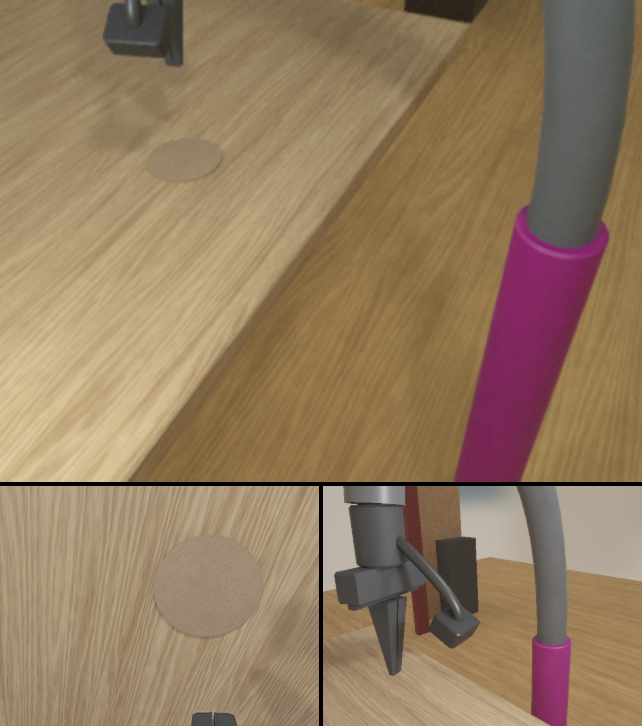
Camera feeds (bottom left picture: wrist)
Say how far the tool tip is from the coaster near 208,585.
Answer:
about 11.6cm
